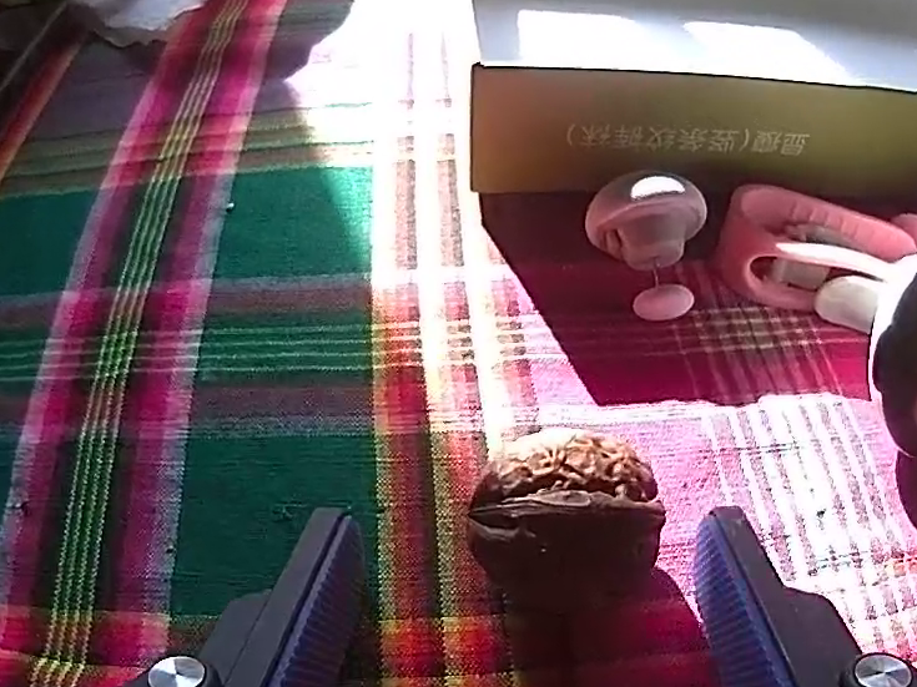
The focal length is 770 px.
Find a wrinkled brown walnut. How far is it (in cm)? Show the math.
Pixel: (564, 508)
Edge pixels: (468, 520), (663, 520)
Apparent size = 663 - 468 = 195 px
Physical size ≈ 2.9 cm
Depth = focal length × physical size / apparent size = 770 × 2.9 / 195 = 11.5 cm
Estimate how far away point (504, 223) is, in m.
0.176
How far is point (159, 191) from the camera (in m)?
0.178
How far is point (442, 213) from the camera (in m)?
0.177
